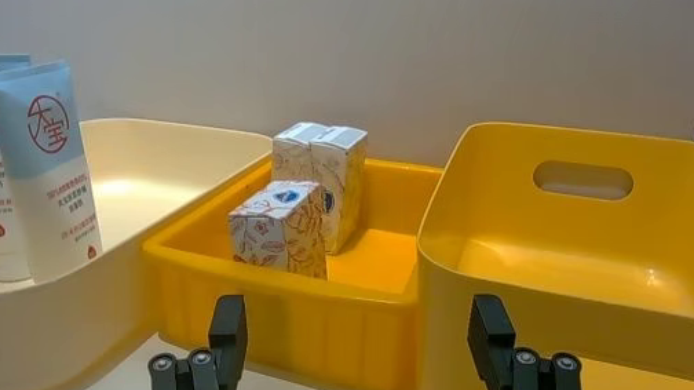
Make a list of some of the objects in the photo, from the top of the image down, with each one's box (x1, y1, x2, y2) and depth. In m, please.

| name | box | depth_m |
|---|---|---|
| small patterned box | [273, 123, 329, 182] | 0.464 |
| small patterned box | [310, 127, 368, 254] | 0.445 |
| small patterned box | [229, 181, 326, 278] | 0.309 |

